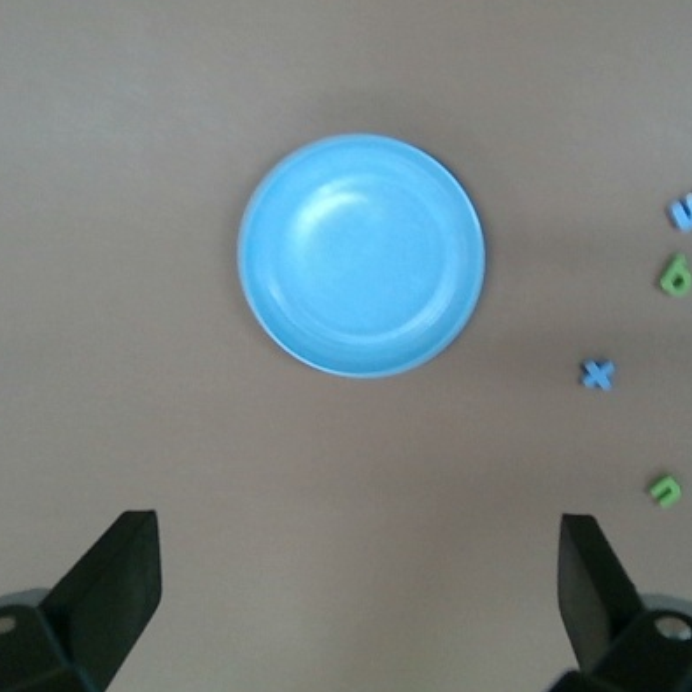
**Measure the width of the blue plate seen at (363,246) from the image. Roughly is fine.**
20 cm

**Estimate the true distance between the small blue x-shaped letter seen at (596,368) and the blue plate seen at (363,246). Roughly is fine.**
23 cm

